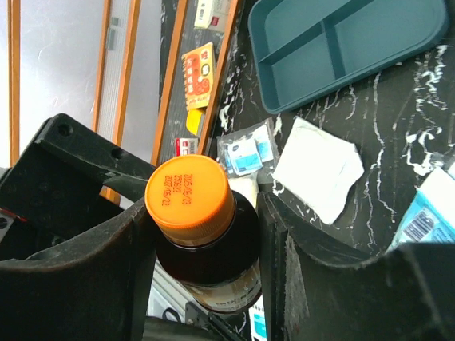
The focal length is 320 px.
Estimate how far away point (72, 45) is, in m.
0.637
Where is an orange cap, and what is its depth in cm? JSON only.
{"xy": [190, 202], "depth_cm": 10.3}
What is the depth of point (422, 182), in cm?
28.7
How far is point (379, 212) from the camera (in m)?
0.321
